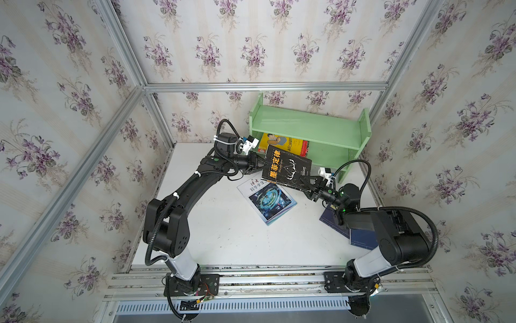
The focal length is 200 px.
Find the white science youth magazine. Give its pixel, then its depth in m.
(271, 202), 0.969 m
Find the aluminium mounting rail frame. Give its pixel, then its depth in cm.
(416, 283), 75.5 cm
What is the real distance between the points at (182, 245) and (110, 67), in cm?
75.8
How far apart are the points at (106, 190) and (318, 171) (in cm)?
85.5
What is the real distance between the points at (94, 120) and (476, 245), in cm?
133.6
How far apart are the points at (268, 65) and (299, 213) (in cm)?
72.9
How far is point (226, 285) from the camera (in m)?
0.751
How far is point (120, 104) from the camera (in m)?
0.828
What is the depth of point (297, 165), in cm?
82.0
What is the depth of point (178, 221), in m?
0.443
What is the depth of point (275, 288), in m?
0.737
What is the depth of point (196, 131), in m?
1.201
